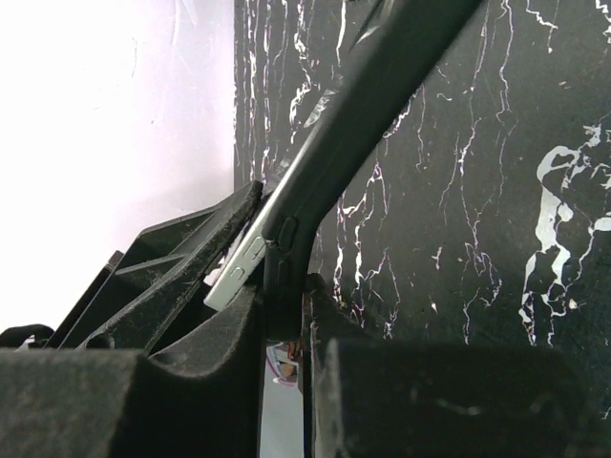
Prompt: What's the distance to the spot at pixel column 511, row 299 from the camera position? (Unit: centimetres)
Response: Depth: 22.3 cm.

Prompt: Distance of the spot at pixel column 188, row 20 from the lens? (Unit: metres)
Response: Roughly 0.636 m.

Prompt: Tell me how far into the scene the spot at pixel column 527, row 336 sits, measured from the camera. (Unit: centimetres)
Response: I'd estimate 21.5 cm.

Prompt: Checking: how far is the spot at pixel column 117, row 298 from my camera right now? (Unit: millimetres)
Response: Roughly 174 mm from the viewpoint.

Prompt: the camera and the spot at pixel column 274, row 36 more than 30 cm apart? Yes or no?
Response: Yes.

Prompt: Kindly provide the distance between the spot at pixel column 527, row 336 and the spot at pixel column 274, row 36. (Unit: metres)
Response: roughly 0.431 m

